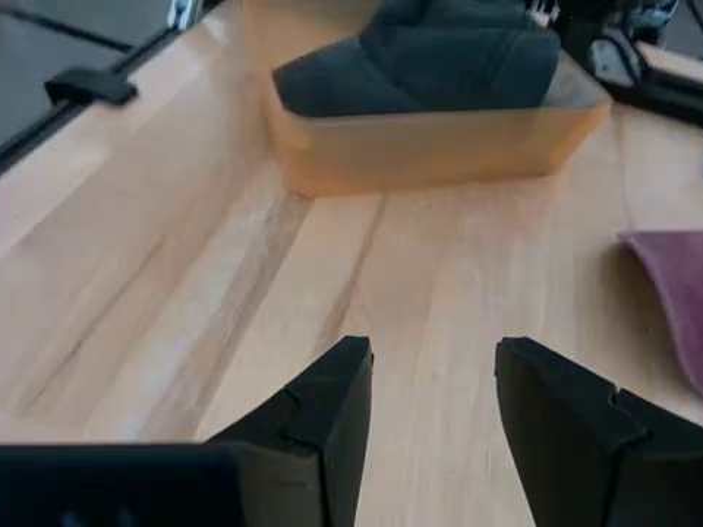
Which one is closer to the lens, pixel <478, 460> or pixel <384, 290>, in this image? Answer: pixel <478, 460>
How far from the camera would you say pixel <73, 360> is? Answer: 23.7 centimeters
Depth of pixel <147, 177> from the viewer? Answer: 32.1 centimeters
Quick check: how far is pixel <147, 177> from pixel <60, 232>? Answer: 6.2 centimeters
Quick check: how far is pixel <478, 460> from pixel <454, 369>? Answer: 4.9 centimeters
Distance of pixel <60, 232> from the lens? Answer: 28.5 centimeters
